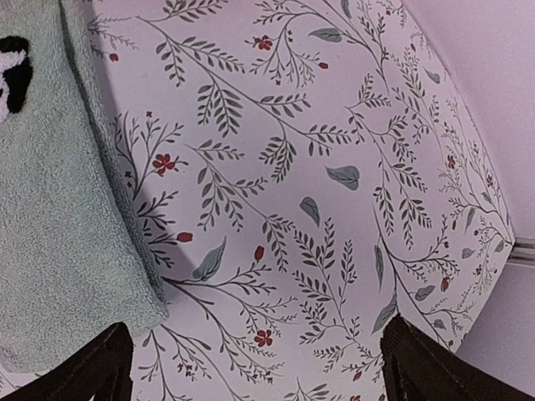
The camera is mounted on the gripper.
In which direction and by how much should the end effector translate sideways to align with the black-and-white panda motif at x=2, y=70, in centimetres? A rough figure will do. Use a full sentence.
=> Measured sideways from the fingers, the position of the black-and-white panda motif at x=2, y=70 is 16 centimetres left.
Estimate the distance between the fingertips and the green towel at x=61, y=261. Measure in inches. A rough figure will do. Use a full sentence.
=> Right now, the green towel at x=61, y=261 is 5 inches from the gripper tips.
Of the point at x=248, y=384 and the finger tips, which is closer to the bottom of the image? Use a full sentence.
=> The point at x=248, y=384 is nearer the bottom of the image than the finger tips.
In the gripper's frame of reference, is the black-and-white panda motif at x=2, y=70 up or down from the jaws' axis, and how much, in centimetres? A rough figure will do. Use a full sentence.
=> The TCP, moving up or down in the tool frame to center on the black-and-white panda motif at x=2, y=70, needs to go 10 centimetres up.
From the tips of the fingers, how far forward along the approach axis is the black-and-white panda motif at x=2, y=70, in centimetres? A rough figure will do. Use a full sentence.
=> To be level with the black-and-white panda motif at x=2, y=70, the gripper must still advance 9 centimetres.
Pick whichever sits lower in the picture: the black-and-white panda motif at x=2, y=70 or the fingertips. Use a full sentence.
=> In the picture, the fingertips appear lower than the black-and-white panda motif at x=2, y=70.
